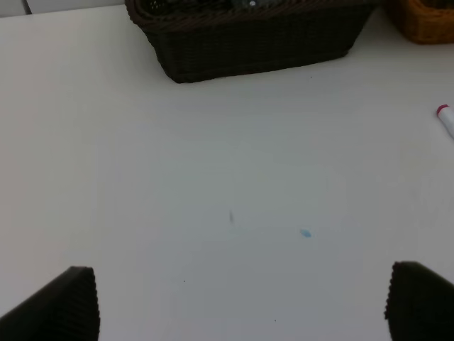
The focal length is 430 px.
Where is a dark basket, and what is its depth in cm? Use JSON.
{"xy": [247, 42], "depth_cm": 45.5}
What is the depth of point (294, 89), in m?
0.508
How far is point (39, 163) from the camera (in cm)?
43.2
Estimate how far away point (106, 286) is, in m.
0.355
